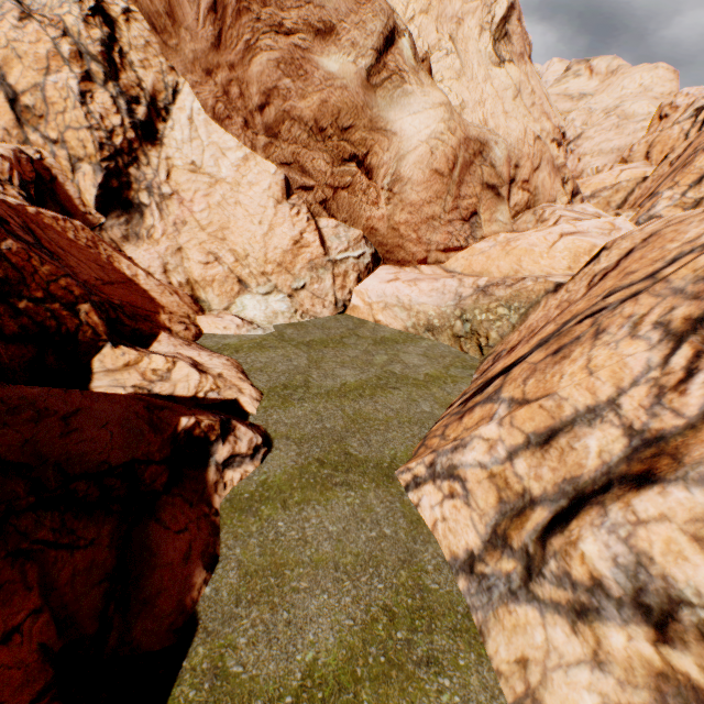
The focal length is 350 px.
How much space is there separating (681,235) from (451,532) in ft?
24.9

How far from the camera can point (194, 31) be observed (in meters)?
13.8

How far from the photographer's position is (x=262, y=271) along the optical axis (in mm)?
14367

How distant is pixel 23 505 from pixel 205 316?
855cm

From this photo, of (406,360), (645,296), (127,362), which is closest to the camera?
(645,296)

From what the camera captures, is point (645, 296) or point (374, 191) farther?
point (374, 191)

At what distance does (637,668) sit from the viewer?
362 cm

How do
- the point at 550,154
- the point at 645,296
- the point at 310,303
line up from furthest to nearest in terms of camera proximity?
the point at 550,154, the point at 310,303, the point at 645,296

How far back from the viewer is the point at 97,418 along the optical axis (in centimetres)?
596

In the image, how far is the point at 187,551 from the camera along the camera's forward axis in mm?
5246

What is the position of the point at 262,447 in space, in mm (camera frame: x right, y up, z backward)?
(-1889, -2005, -7418)

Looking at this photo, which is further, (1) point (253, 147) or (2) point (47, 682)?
(1) point (253, 147)

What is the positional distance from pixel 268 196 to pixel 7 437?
1258cm

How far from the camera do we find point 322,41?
46.9 ft

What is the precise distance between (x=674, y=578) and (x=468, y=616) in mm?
2936

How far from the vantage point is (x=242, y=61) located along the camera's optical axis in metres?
13.9

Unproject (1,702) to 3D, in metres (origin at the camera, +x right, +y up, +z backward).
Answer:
(-3.53, -3.53, -3.55)

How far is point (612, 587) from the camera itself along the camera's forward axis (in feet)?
12.5

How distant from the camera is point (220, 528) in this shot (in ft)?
19.4

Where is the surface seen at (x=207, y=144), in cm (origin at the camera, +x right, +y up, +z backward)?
(-615, 882, -1498)

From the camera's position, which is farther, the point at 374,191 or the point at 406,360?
the point at 374,191

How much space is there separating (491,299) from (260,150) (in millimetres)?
11629

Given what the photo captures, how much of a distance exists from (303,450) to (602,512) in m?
5.41
